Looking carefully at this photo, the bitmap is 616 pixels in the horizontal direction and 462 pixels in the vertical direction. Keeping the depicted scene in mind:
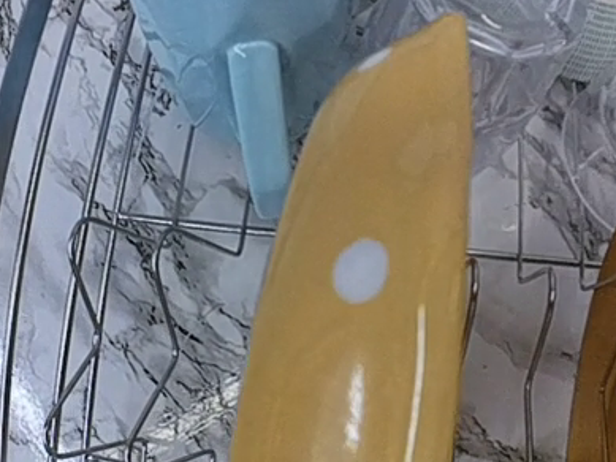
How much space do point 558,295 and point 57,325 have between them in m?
0.246

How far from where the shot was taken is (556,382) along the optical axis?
0.796 ft

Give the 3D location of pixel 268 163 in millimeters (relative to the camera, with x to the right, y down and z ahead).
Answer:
(-12, -21, 172)

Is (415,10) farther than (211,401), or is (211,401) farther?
(211,401)

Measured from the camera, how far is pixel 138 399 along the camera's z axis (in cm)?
24.0

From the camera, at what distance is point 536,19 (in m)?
0.154

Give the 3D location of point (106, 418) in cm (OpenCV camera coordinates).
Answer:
(-9.5, 9.0, 23.8)

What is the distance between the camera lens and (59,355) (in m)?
0.242

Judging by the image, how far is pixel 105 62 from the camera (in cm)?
26.9

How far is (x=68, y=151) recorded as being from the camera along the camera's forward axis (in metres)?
0.260

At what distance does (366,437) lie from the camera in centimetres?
5.6

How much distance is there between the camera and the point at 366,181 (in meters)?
0.070

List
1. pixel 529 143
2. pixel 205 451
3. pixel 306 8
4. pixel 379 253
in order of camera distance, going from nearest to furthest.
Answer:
1. pixel 379 253
2. pixel 306 8
3. pixel 205 451
4. pixel 529 143

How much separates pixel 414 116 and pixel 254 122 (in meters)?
0.094

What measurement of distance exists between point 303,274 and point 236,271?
0.187 metres

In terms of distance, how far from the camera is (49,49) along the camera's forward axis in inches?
10.65

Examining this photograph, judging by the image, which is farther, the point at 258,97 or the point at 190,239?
the point at 190,239

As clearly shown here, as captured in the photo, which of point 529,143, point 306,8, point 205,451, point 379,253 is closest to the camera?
point 379,253

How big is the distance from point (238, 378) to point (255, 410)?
0.610ft

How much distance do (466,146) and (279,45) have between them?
9.6 centimetres

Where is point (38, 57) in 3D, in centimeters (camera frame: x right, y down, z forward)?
(-15.0, -9.7, 27.0)

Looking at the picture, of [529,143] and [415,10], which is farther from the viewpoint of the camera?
[529,143]

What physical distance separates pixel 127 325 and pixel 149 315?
0.039 ft
